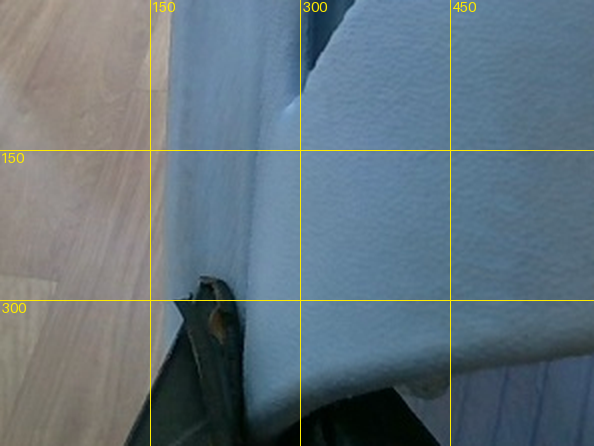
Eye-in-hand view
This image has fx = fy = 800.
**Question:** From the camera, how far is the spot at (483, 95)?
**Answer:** 6.7 cm.

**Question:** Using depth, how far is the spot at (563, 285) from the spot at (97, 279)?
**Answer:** 63.9 cm.

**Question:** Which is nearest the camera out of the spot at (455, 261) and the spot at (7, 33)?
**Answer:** The spot at (455, 261).

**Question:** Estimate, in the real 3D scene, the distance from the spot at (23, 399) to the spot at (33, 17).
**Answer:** 44.9 cm.

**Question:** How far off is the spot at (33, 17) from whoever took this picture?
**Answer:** 86.3 cm.

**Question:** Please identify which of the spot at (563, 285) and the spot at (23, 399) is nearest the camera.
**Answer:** The spot at (563, 285).

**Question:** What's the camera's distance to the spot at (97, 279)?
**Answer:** 67.4 cm.

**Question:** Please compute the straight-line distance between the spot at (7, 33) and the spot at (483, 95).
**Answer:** 88.3 cm.

